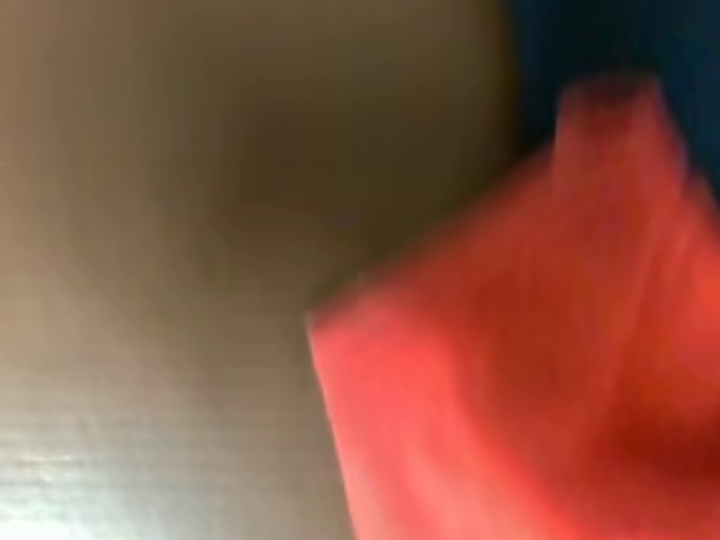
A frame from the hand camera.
distance from the surface at x=37, y=34 to the surface at x=392, y=402: 11.8 cm.
the surface at x=533, y=392 range from camera: 18.6 cm.
camera range to the surface at x=392, y=402: 18.5 cm.
estimated depth of the surface at x=497, y=19: 20.7 cm.
estimated depth of the surface at x=250, y=9: 19.8 cm.
estimated 3D distance, the surface at x=533, y=392 to the surface at x=497, y=19: 8.7 cm.
the surface at x=307, y=518 observed depth: 19.2 cm.
